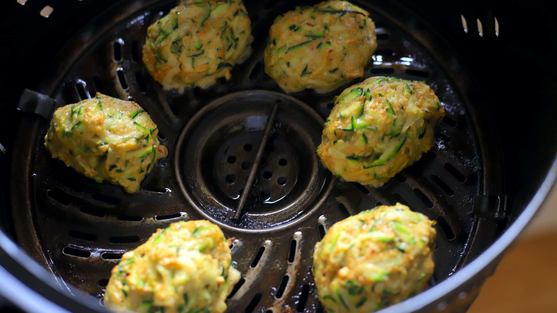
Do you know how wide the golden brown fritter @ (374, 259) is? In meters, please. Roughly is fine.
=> 0.06 m or so.
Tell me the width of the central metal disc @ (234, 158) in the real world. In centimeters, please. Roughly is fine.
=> Approximately 7 cm.
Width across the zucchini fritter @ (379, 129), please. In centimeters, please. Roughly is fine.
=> Maybe 5 cm.
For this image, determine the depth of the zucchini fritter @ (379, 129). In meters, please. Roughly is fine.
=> Roughly 0.29 m.
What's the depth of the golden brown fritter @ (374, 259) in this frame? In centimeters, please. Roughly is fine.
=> That's 26 cm.
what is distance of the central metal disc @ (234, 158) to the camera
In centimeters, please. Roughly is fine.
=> Looks like 33 cm.
